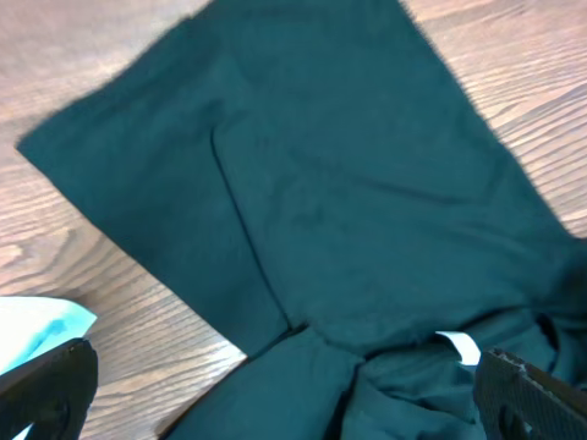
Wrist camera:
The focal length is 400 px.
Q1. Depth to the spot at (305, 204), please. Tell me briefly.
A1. About 13.2 inches.

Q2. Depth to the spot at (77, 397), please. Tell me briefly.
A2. About 3.4 inches.

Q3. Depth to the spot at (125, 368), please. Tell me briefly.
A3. About 12.0 inches.

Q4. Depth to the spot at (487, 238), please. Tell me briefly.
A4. About 14.7 inches.

